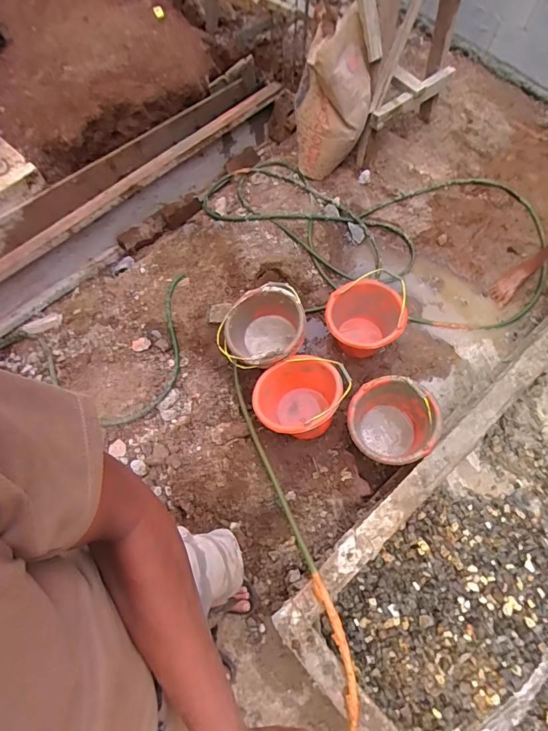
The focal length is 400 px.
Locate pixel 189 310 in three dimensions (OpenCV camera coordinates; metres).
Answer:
(-0.379, -0.247, 1.796)

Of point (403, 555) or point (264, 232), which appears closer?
point (403, 555)

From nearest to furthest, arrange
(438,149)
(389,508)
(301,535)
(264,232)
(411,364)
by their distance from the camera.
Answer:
1. (389,508)
2. (301,535)
3. (411,364)
4. (264,232)
5. (438,149)

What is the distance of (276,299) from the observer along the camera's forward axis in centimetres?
155.6

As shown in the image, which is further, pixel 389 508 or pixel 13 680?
pixel 389 508

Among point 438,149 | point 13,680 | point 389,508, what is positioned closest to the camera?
point 13,680

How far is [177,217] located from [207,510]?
65.00 inches

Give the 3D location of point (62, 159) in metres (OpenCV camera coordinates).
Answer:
(-1.154, -1.122, 2.179)

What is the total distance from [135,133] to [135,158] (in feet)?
0.447

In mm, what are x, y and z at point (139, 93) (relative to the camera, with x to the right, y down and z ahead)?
(-711, -1441, 2115)

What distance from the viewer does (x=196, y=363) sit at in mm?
1695

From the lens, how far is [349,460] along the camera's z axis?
4.641 feet

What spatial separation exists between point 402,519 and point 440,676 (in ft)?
1.296

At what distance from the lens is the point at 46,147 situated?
7.220 feet

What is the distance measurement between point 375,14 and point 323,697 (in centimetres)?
238.9

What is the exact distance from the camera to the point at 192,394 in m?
1.628

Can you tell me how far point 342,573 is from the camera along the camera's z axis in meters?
1.095

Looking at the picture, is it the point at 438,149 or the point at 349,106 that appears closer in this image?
the point at 349,106

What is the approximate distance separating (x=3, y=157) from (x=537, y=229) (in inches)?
111.16

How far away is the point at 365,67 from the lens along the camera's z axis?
5.401ft

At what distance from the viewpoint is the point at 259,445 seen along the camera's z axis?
1451 mm

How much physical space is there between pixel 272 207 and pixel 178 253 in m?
0.540

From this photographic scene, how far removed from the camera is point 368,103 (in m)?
1.774
